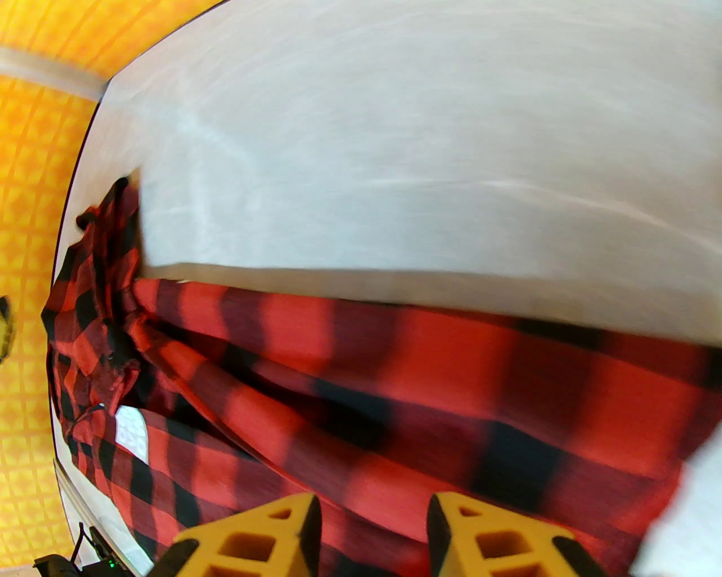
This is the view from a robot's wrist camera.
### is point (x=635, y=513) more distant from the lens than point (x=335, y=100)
No

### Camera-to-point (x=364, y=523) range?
It's 0.156 m away.

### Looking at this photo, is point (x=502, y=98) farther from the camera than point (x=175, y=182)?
No

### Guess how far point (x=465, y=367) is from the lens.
I'd estimate 0.129 m.

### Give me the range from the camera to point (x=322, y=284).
Approximately 0.192 m.

